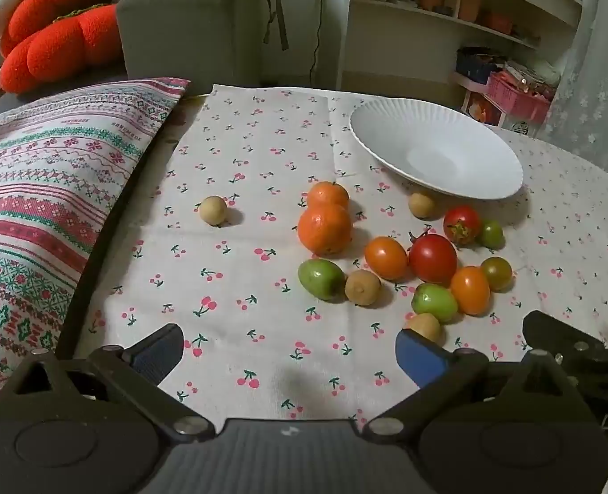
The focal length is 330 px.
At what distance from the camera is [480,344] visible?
0.723ft

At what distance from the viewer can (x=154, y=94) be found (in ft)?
1.25

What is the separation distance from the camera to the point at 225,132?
1.306 feet

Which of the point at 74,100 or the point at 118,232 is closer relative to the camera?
the point at 118,232

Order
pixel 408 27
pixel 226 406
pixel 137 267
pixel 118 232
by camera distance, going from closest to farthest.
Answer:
pixel 226 406 → pixel 137 267 → pixel 118 232 → pixel 408 27

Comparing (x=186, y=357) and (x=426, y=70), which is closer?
(x=186, y=357)

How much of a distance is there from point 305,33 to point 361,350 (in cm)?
126.0

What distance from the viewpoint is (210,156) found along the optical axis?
1.174ft

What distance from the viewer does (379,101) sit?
0.40 meters

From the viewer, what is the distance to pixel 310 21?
1060 mm

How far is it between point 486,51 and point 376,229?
1.38 metres

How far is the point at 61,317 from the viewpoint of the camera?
0.18 meters

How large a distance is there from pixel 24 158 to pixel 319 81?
1068mm

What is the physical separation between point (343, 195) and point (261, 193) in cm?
8.3

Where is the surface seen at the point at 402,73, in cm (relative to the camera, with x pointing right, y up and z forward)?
(45.0, 78.4, 130.2)

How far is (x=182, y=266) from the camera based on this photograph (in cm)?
25.4

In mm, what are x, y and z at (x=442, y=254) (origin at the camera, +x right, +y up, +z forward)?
(107, -5, 241)

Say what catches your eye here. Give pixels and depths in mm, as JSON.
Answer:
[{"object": "patterned cushion", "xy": [33, 198], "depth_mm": 200}]
